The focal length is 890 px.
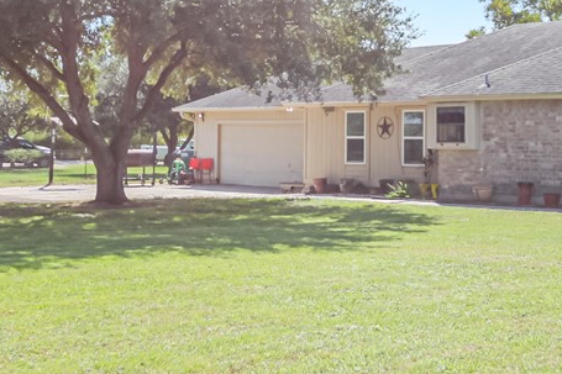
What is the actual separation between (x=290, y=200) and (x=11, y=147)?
27914 mm

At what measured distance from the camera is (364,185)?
77.4ft

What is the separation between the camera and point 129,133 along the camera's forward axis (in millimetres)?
19891

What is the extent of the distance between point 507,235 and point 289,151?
46.4ft

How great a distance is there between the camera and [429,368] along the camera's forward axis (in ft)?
17.6

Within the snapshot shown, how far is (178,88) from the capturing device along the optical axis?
23.4m

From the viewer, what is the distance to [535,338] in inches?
237

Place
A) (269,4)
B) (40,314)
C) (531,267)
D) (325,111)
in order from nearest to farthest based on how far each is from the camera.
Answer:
1. (40,314)
2. (531,267)
3. (269,4)
4. (325,111)

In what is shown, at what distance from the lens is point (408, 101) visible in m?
21.9

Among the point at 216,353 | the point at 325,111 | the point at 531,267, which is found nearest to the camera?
the point at 216,353

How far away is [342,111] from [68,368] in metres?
19.0

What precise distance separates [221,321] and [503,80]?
14.0 meters

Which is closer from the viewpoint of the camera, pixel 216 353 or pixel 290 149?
pixel 216 353

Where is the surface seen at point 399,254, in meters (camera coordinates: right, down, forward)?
(1.42, 0.80, 10.64)

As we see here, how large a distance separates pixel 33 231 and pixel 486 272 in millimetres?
7876

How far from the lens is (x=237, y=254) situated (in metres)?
10.8

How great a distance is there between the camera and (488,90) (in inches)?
746

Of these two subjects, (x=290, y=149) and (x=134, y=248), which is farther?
(x=290, y=149)

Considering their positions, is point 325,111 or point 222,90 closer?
point 325,111

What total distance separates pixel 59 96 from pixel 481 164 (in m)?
16.7

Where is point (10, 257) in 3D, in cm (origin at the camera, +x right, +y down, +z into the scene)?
(-313, 80, 1105)

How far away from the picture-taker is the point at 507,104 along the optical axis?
1914 cm

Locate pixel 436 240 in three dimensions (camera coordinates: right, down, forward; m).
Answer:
(2.15, 0.73, 12.26)
